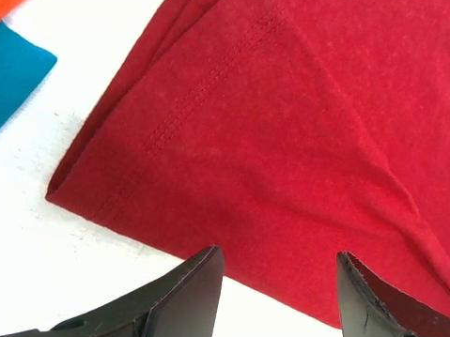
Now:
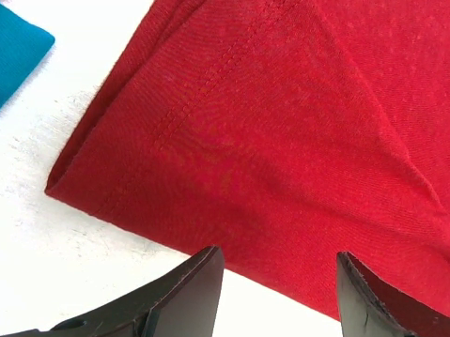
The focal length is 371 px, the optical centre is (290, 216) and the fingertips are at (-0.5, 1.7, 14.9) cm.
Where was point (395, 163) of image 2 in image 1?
[375, 172]
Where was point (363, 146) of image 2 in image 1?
[344, 156]
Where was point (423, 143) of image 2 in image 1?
[401, 153]
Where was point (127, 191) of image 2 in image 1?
[122, 197]
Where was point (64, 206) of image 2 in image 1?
[63, 211]
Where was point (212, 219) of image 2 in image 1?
[202, 224]
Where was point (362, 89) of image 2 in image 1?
[340, 102]
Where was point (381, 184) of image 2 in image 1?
[363, 192]
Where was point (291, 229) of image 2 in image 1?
[277, 234]
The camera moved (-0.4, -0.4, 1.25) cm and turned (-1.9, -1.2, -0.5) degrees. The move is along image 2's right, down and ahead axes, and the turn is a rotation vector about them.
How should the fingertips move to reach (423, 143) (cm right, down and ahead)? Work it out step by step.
Same point in image 1: (401, 153)
Lens distortion: small, but the point shifts too little to triangulate reliably
Depth by eye: about 25.3 cm
Right of the camera = (x - centre x) * depth / focal length = (423 - 290) * 25.3 / 371 = 9.1 cm
Down from the camera = (y - centre y) * depth / focal length = (143 - 216) * 25.3 / 371 = -5.0 cm
Offset = (right, down, depth) - fingertips = (9.1, -5.0, 25.3) - (-0.5, 1.7, 14.9) = (9.6, -6.7, 10.4) cm
Is that point where the fingertips would close? no
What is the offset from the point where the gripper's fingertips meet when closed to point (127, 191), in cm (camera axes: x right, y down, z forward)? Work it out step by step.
Same point in image 1: (122, 197)
Lens distortion: small
With the camera's turn undone = (122, 197) rotated by (1.9, 1.2, 0.5) degrees = (131, 183)
Parallax in y = 183 - 191 = -8 px, too small to triangulate
Depth by eye: about 15.4 cm
Right of the camera = (x - centre x) * depth / focal length = (127 - 290) * 15.4 / 371 = -6.8 cm
Down from the camera = (y - centre y) * depth / focal length = (191 - 216) * 15.4 / 371 = -1.0 cm
Offset = (right, down, depth) - fingertips = (-6.8, -1.0, 15.4) - (-0.5, 1.7, 14.9) = (-6.3, -2.7, 0.5) cm
Is that point where the fingertips would close? no
